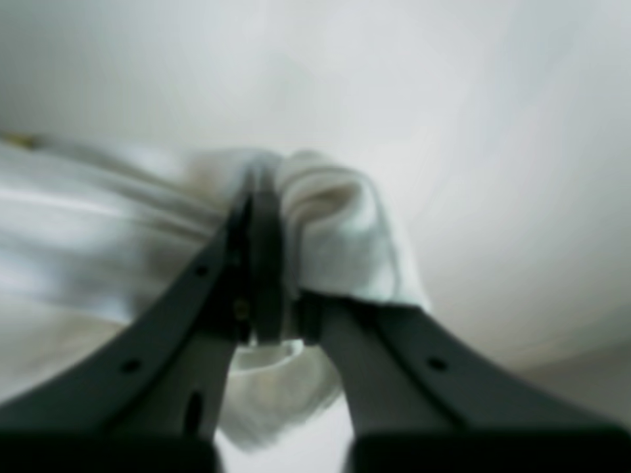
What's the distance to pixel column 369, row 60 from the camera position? approx. 460 millimetres
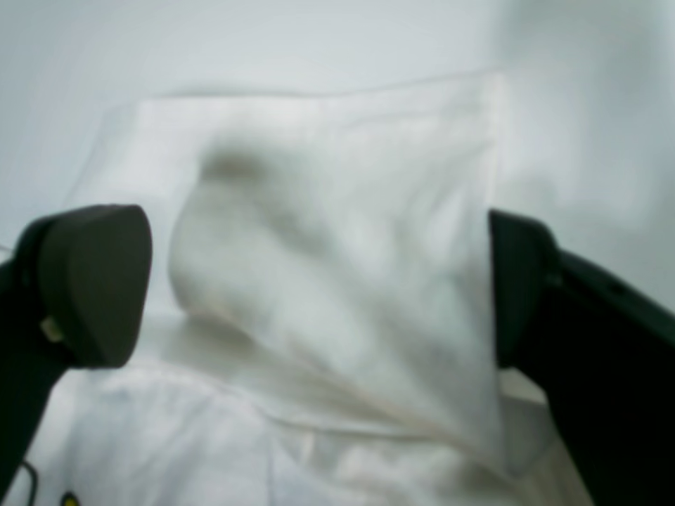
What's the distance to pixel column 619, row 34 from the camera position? approx. 116 millimetres
